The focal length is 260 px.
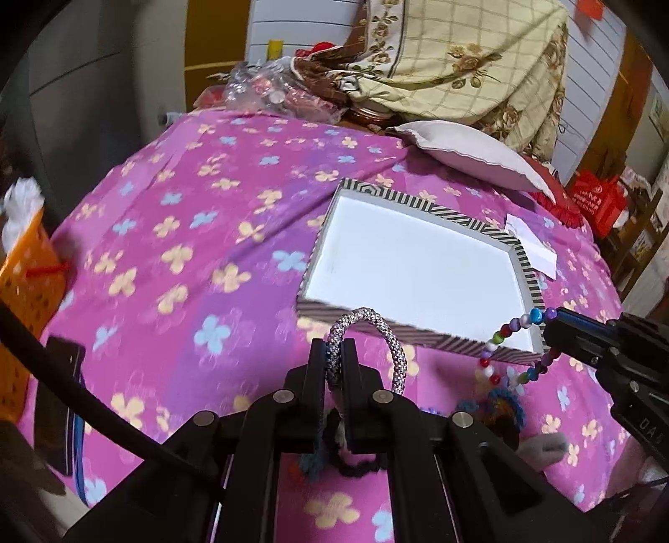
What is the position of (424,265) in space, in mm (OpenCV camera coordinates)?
(121, -21, 333)

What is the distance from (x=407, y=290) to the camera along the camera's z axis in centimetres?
30.1

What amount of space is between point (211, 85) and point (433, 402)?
3.572ft

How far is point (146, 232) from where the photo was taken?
29.3 centimetres

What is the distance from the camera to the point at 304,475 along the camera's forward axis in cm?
16.7

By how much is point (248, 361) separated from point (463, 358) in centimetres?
23.0

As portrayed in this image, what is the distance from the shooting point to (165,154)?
412 millimetres

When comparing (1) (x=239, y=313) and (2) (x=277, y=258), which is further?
(2) (x=277, y=258)

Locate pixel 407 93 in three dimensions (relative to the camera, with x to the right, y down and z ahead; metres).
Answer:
(0.254, -0.660, 0.706)

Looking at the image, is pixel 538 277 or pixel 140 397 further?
pixel 538 277

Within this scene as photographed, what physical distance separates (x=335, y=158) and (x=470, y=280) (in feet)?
1.145

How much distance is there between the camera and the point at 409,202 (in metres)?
0.377

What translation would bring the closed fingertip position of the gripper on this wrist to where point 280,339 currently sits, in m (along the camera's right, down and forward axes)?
(-0.052, 0.022, 0.110)

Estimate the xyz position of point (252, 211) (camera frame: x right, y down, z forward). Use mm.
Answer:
(-109, -91, 320)

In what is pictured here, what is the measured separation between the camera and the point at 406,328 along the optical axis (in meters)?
0.232

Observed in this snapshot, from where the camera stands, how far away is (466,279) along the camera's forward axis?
331 mm

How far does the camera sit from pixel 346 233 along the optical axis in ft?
1.126

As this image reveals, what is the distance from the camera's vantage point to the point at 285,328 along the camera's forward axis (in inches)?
9.78

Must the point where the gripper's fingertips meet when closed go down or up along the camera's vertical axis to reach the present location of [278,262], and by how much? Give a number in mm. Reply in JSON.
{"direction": "up", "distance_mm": 56}

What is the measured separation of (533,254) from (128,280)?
0.653m

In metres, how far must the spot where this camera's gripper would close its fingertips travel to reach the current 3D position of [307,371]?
0.037

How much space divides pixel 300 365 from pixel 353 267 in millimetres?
136

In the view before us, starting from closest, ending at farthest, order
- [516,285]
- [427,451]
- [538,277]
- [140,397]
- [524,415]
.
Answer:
1. [427,451]
2. [140,397]
3. [524,415]
4. [516,285]
5. [538,277]

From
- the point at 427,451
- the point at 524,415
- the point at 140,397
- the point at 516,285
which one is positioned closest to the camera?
the point at 427,451

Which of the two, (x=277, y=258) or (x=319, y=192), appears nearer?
(x=277, y=258)

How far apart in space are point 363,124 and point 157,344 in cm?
84.3

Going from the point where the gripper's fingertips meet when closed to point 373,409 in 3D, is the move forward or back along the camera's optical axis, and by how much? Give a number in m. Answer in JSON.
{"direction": "back", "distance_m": 0.056}
